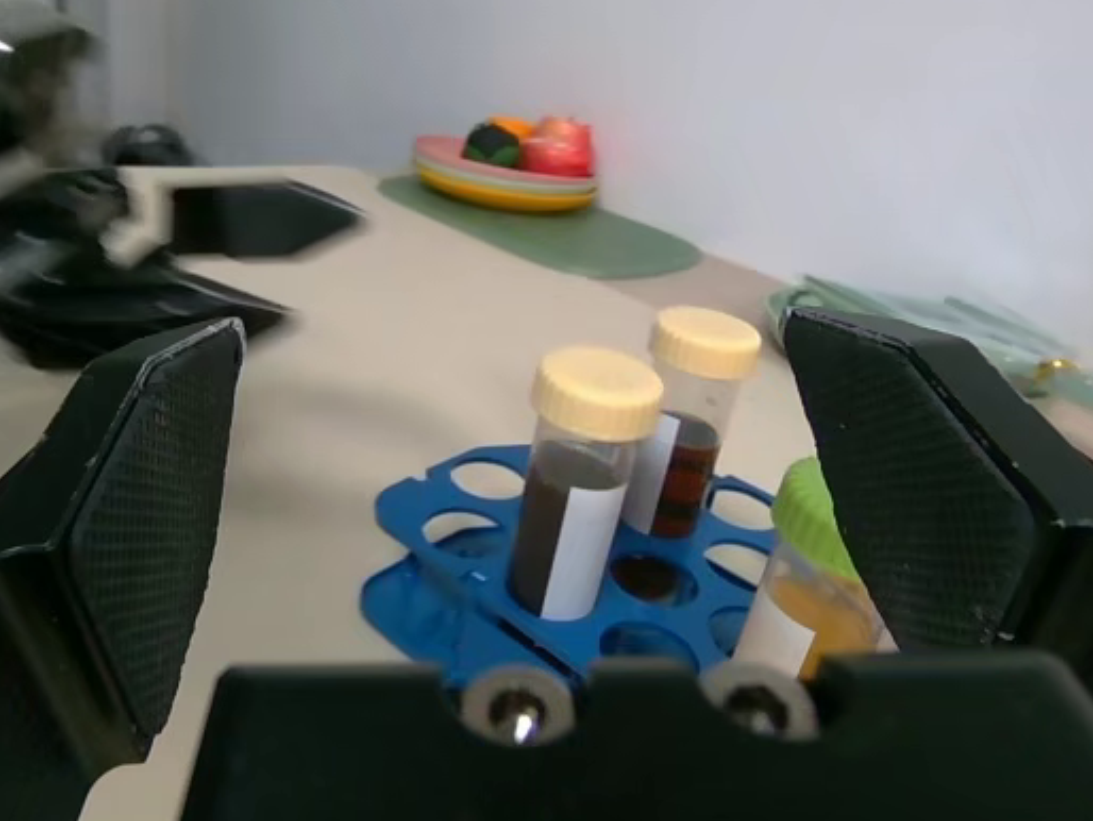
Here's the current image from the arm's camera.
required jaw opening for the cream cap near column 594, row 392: 1.3 in.
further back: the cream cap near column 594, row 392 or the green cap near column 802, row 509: The cream cap.
